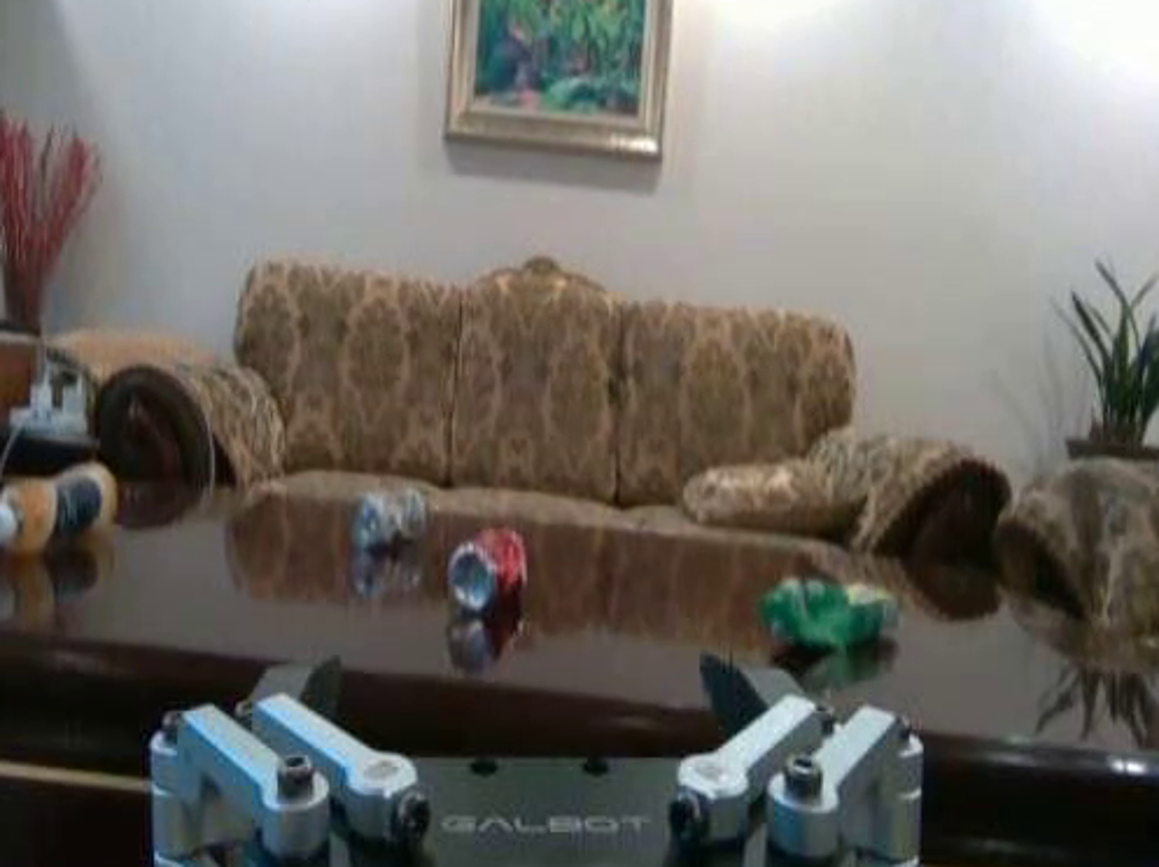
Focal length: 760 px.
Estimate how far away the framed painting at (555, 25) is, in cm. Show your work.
Real span ≈ 78.3 cm
Opposite edges: (453, 17), (669, 35)
Span in pixels = √((669 - 453)² + (35 - 17)²) = 217 px
Distance = focal length × real span / span in pixels = 760 × 78.3 / 217 = 274.2 cm
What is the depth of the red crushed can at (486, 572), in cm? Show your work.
Real span ≈ 8.7 cm
Opposite edges: (448, 572), (525, 572)
Span in pixels = 525 - 448 = 77 px
Distance = focal length × real span / span in pixels = 760 × 8.7 / 77 = 85.9 cm
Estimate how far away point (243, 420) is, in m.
2.150
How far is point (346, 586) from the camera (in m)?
0.897
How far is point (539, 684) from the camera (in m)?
0.665
